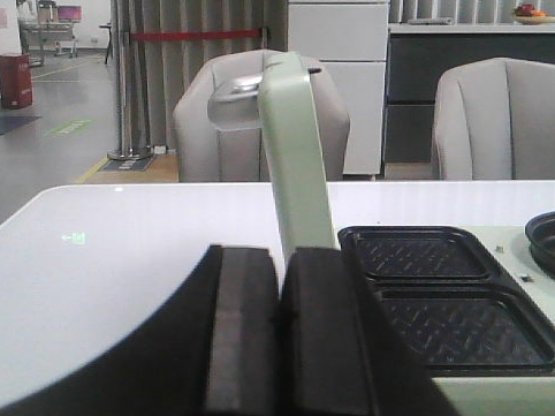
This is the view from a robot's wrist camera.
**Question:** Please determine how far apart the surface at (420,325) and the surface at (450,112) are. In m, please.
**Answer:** 1.026

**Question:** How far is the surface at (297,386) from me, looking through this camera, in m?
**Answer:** 0.076

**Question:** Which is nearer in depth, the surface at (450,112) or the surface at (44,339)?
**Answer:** surface at (44,339)

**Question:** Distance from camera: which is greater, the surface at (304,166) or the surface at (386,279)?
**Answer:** surface at (386,279)

